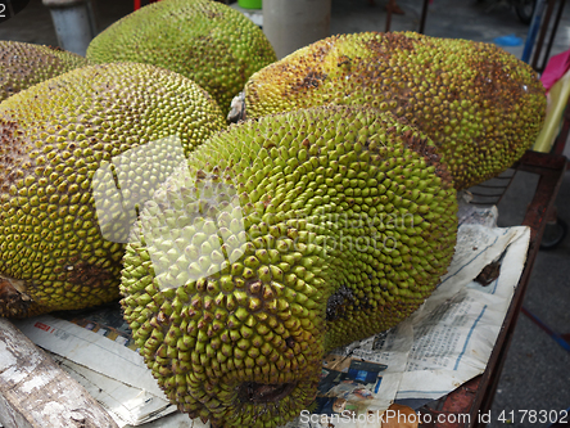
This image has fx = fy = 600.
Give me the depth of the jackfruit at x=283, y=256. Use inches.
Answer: 23.2 inches
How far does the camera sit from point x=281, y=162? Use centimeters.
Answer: 64.7 centimeters
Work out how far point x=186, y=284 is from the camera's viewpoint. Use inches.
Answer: 22.7 inches
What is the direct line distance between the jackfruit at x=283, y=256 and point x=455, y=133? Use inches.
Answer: 15.3 inches
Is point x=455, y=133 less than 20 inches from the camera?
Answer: nope
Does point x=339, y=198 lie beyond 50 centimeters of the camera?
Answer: yep
